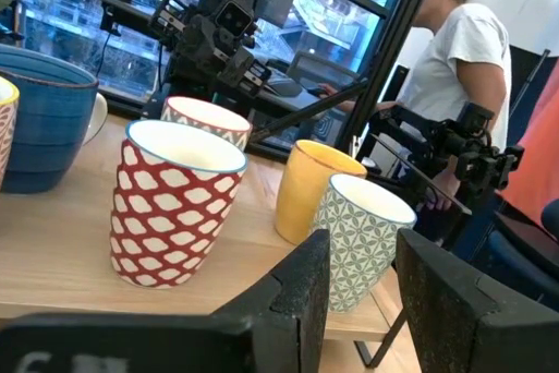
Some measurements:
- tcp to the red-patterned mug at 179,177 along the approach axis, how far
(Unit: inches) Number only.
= 4.2
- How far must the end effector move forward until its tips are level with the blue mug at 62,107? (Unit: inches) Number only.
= 7.0
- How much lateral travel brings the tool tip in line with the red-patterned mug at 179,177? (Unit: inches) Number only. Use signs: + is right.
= -4.0
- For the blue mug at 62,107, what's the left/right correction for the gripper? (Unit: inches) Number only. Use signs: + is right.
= -8.6
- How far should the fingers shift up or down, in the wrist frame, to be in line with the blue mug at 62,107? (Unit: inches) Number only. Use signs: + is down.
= -0.6
